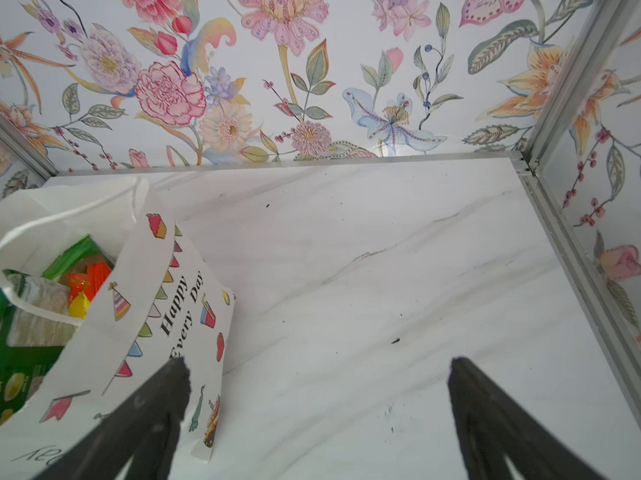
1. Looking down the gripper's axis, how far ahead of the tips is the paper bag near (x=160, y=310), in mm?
To be level with the paper bag near (x=160, y=310), the gripper must still advance 124 mm.
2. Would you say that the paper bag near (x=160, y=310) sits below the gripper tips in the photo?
No.
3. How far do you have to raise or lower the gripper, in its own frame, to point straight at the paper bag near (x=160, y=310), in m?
The TCP, moving up or down in gripper coordinates to center on the paper bag near (x=160, y=310), needs to go 0.095 m down.
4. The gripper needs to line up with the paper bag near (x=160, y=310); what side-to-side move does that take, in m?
The lateral shift required before the jaws line up with the paper bag near (x=160, y=310) is 0.136 m to the left.
